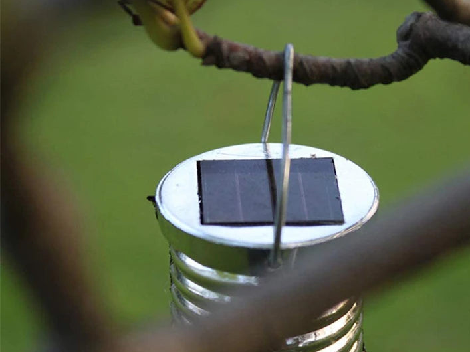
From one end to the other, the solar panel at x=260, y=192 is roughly 35 millimetres.
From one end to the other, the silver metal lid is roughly 55 millimetres.
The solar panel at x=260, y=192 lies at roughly 321 millimetres from the camera.
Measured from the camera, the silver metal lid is 301 millimetres away.
